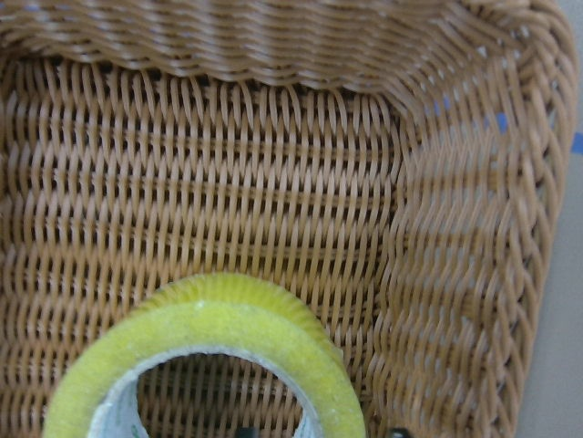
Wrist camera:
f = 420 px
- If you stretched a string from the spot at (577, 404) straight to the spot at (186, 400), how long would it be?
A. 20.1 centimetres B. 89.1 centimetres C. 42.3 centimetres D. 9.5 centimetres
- A.
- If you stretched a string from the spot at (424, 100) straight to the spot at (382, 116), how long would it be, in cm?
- 2.0 centimetres.
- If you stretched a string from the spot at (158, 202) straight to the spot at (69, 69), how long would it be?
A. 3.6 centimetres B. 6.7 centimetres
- B.
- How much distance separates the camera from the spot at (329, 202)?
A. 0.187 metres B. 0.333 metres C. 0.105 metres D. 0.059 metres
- A.
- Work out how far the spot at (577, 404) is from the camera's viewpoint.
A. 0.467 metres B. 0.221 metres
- B.
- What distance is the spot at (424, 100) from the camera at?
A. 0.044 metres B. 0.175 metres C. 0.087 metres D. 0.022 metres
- B.
